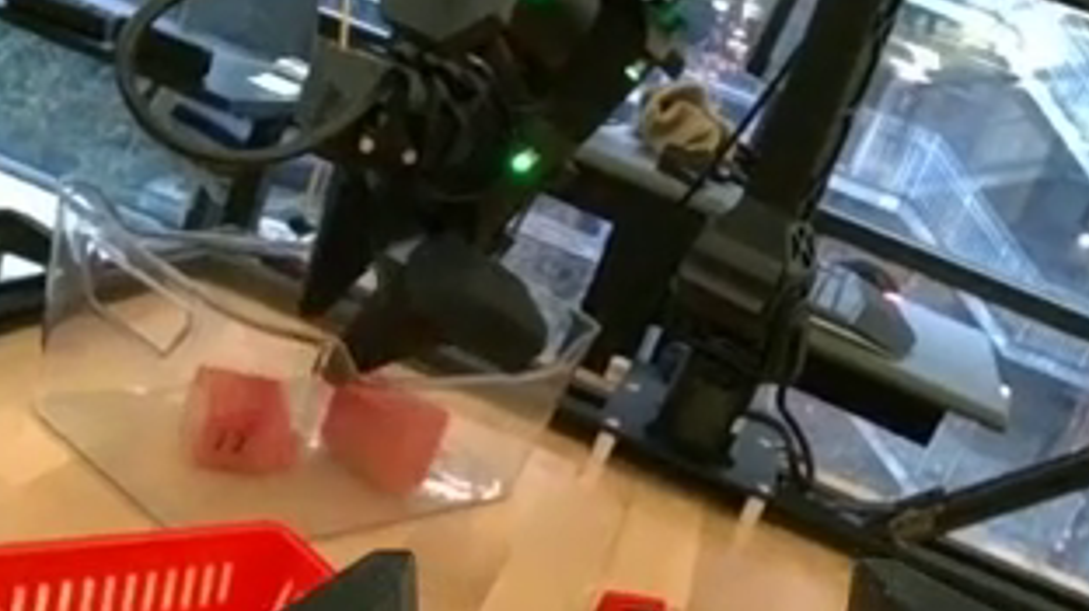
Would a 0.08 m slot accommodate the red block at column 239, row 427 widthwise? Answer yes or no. Yes
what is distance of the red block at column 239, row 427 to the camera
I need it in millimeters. 483
